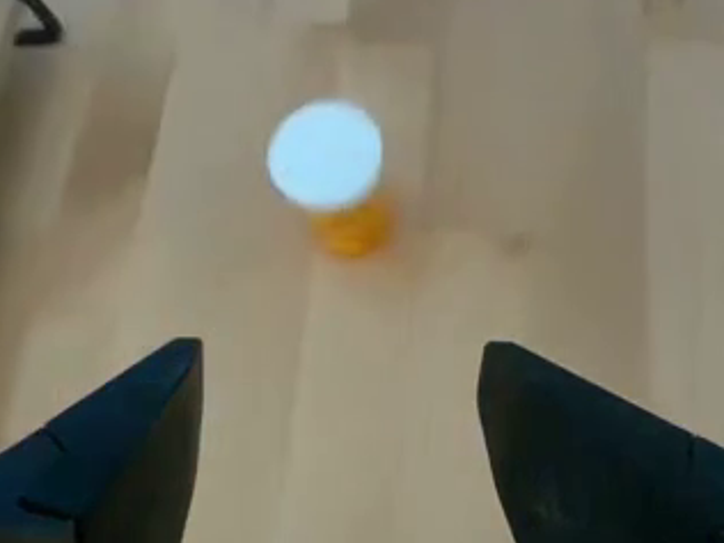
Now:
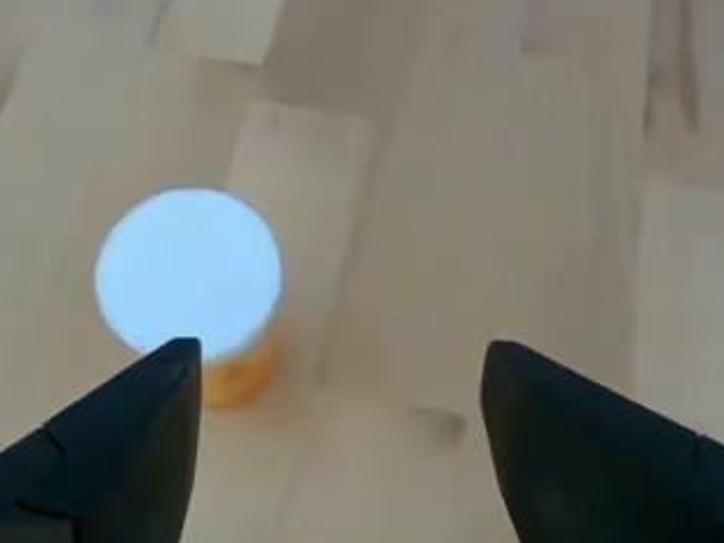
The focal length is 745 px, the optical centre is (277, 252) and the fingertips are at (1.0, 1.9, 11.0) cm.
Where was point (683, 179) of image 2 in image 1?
[679, 43]
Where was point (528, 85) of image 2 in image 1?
out of view
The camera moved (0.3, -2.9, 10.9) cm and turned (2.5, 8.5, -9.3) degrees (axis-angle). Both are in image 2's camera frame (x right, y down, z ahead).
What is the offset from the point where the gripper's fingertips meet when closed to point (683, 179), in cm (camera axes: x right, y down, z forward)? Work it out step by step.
In image 1: (679, 43)
Lens distortion: small
Without the rotation = (679, 43) rotated by (-2.5, -8.5, 9.3) degrees = (567, 144)
Parallax in x = 567 − 683 = -116 px
Pixels from centre = 567 − 277 = 290 px
Depth = (focal length × move right − pixels from centre × move ahead) / parallax = (745 × 0.3 − 290 × 10.9) / (-116) = (223.5 − 3161) / (-116) = -2937.5 / (-116) = 25.3 cm
Right of the camera ≈ 14.0 cm
Down from the camera ≈ -2.5 cm
From the fingertips = (right, down, depth) − fingertips = (14.0, -2.5, 25.3) − (1.0, 1.9, 11.0) = (13.0, -4.4, 14.3) cm
Would closing now pinch that exact spot? no
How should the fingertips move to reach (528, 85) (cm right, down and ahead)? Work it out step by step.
In image 1: out of view, so can't triangulate
Estimated depth ≈ 27.5 cm
Right of the camera = (x − centre x) × depth / focal length = (528 − 277) × 27.5 / 745 = 9.3 cm
Down from the camera = (y − centre y) × depth / focal length = (85 − 252) × 27.5 / 745 = -6.2 cm
From the fingertips = (right, down, depth) − fingertips = (9.3, -6.2, 27.5) − (1.0, 1.9, 11.0) = (8.3, -8.1, 16.5) cm
Would closing now pinch that exact spot? no
